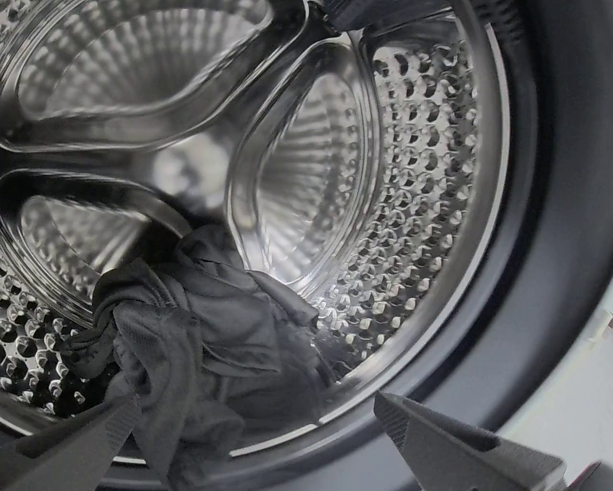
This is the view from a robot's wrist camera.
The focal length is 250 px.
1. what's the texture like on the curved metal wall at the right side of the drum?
rows of small raised bumps and holes
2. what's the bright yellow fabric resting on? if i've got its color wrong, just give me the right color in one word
gray
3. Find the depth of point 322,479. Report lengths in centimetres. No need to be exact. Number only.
12
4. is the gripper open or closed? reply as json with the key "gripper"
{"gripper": "open"}
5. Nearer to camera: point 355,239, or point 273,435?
point 273,435
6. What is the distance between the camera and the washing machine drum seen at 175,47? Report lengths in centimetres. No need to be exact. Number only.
18
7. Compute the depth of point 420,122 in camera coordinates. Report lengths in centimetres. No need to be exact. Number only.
25
